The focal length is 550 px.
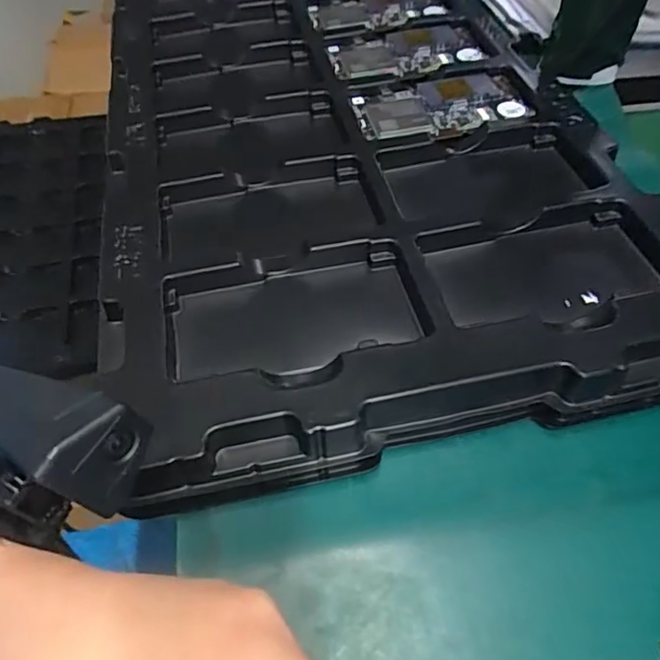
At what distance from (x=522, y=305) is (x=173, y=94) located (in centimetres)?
34.1

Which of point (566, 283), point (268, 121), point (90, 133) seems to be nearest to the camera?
point (566, 283)

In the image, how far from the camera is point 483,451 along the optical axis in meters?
0.266

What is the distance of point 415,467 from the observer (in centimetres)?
26.1

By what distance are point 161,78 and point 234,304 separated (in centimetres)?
25.6

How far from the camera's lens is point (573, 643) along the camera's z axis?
0.215 m

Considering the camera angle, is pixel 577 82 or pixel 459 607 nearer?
pixel 459 607

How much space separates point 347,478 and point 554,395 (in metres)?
0.108

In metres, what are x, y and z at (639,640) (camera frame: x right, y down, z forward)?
(0.122, 0.122, 0.216)

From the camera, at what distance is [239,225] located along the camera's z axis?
0.370 metres

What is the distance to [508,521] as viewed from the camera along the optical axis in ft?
0.805

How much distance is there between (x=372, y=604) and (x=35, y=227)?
71.9cm

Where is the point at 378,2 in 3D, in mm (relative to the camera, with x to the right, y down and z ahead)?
(46, -315, 525)

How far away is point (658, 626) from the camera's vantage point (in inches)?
8.62

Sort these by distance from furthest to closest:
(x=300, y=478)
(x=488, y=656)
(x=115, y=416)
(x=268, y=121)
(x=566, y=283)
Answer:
(x=268, y=121), (x=566, y=283), (x=300, y=478), (x=488, y=656), (x=115, y=416)

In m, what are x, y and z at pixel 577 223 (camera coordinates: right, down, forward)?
(0.152, -0.066, 0.336)

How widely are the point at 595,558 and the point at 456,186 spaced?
0.250 m

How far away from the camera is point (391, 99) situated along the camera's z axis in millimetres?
418

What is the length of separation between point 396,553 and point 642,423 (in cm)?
14.4

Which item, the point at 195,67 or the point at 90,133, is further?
the point at 90,133

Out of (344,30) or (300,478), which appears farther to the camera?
(344,30)

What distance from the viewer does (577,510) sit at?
9.74 inches

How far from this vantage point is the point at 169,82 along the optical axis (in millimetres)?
459
